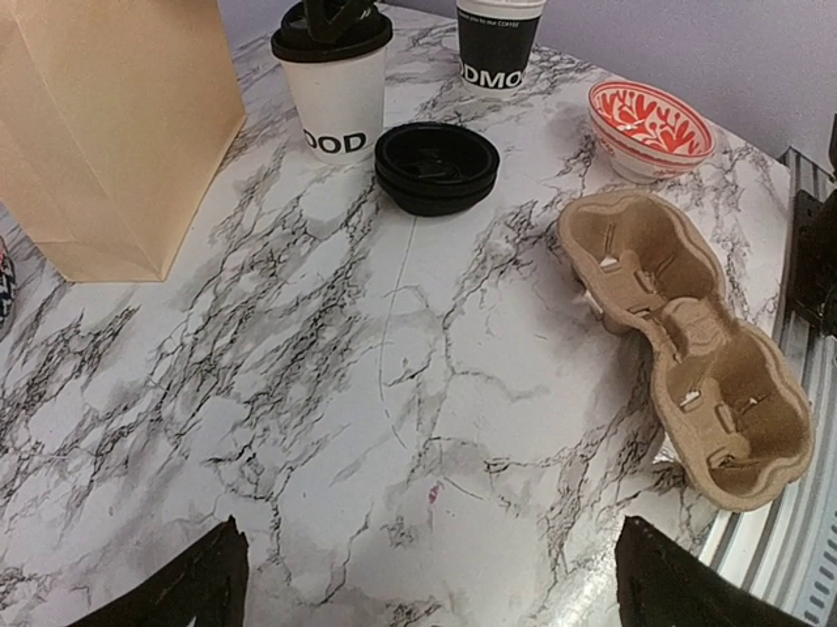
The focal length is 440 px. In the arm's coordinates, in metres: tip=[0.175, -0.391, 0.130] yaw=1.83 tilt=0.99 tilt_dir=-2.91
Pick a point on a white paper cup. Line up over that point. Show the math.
White paper cup: at (338, 94)
Going straight down, the gripper lands at: (423, 562)
Offset right in the image ≈ -0.060 m
Offset up in the image ≈ 0.281 m
Image right, in the arm's axes = (cos(yaw), sin(yaw)) = (cos(1.83), sin(1.83)) = (-0.256, 0.967)
Image up, in the arm's axes = (-sin(yaw), cos(yaw)) = (-0.967, -0.256)
Move = offset right * image right + offset up * image up = -0.060 * (-0.256, 0.967) + 0.281 * (-0.967, -0.256) = (-0.256, -0.130) m
Target = tip + move = (0.175, -0.391) + (-0.256, -0.130) = (-0.081, -0.521) m
Distance to move = sqrt((-0.256)^2 + (-0.130)^2) = 0.287 m
Lined up to begin with (within 0.02 m)? 0.287 >= 0.02, so no
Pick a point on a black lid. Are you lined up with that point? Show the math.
Black lid: at (341, 29)
Going straight down, the gripper lands at: (423, 562)
Offset right in the image ≈ -0.052 m
Offset up in the image ≈ 0.277 m
Image right, in the arm's axes = (cos(yaw), sin(yaw)) = (cos(1.83), sin(1.83)) = (-0.256, 0.967)
Image up, in the arm's axes = (-sin(yaw), cos(yaw)) = (-0.967, -0.256)
Move = offset right * image right + offset up * image up = -0.052 * (-0.256, 0.967) + 0.277 * (-0.967, -0.256) = (-0.255, -0.121) m
Target = tip + move = (0.175, -0.391) + (-0.255, -0.121) = (-0.080, -0.512) m
Distance to move = sqrt((-0.255)^2 + (-0.121)^2) = 0.282 m
Lined up (within 0.02 m)? 0.282 >= 0.02, so no
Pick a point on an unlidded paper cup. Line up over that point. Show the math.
Unlidded paper cup: at (498, 29)
Going straight down, the gripper lands at: (423, 562)
Offset right in the image ≈ 0.069 m
Offset up in the image ≈ 0.397 m
Image right, in the arm's axes = (cos(yaw), sin(yaw)) = (cos(1.83), sin(1.83)) = (-0.256, 0.967)
Image up, in the arm's axes = (-sin(yaw), cos(yaw)) = (-0.967, -0.256)
Move = offset right * image right + offset up * image up = 0.069 * (-0.256, 0.967) + 0.397 * (-0.967, -0.256) = (-0.402, -0.035) m
Target = tip + move = (0.175, -0.391) + (-0.402, -0.035) = (-0.227, -0.426) m
Distance to move = sqrt((-0.402)^2 + (-0.035)^2) = 0.404 m
Lined up to begin with (within 0.02 m)? 0.404 >= 0.02, so no
